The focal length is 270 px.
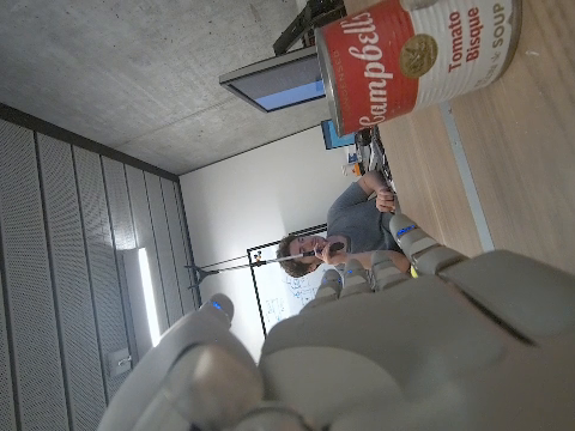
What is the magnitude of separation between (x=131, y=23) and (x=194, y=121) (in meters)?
0.75

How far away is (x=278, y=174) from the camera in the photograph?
92.93 inches

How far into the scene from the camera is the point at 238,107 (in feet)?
5.99

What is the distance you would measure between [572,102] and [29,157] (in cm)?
191.5

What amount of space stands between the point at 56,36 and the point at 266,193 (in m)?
1.56

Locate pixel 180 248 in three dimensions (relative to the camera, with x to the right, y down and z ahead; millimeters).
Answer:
(-963, 274, 2324)

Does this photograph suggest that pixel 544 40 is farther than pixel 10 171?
No

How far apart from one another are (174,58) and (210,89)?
0.970ft

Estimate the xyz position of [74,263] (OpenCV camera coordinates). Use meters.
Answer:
(-1.181, 0.249, 1.412)

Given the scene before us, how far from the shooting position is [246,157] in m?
2.46

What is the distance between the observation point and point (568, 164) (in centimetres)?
14.0

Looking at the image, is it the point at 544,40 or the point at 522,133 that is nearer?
the point at 544,40

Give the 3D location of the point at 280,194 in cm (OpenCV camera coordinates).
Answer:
(-6.3, -16.3, 232.2)

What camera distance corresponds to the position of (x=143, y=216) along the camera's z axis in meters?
2.01

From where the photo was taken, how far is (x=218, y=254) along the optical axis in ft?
7.83

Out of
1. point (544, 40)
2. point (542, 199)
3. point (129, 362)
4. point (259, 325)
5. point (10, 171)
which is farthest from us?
point (259, 325)

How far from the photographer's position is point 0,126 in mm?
1248

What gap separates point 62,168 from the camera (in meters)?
1.50

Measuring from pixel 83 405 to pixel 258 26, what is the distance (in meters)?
1.91

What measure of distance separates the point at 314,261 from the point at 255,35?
3.512 ft

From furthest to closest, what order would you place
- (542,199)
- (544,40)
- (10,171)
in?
(10,171), (542,199), (544,40)

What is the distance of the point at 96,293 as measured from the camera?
58.28 inches

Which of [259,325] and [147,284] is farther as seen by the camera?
[259,325]
